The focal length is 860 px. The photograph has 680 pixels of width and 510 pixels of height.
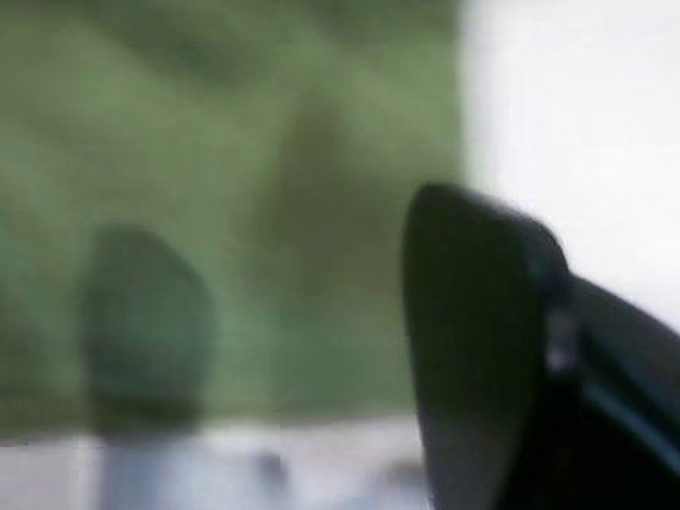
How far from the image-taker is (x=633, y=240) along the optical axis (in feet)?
0.49

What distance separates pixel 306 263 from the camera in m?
0.15

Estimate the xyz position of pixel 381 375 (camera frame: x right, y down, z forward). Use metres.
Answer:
(0.007, 0.022, 0.157)

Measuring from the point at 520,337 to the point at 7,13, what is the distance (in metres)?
0.12

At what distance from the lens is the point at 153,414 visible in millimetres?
162

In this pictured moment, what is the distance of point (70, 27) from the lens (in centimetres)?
15.1

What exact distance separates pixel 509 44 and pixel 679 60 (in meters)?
0.03

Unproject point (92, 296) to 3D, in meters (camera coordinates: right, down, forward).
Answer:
(-0.047, 0.008, 0.159)

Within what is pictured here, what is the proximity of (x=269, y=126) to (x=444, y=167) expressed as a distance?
0.03 metres

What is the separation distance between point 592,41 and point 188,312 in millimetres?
80

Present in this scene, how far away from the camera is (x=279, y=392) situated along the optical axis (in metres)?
0.16

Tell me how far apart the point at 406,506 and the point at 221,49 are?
0.290ft

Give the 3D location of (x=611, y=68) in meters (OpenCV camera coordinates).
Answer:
(0.041, -0.029, 0.146)

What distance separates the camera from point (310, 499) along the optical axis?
16.2 centimetres

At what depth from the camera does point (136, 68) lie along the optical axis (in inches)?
5.96

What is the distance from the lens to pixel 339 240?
154 mm

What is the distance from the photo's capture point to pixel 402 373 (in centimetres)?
15.6
